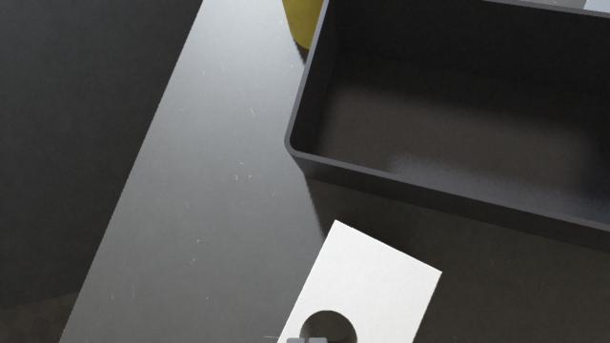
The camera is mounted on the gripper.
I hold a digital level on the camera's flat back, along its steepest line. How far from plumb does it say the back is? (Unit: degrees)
About 77 degrees.
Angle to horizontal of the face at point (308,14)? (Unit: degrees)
About 90 degrees.
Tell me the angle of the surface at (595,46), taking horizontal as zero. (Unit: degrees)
About 90 degrees.
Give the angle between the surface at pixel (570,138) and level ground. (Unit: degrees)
About 0 degrees.
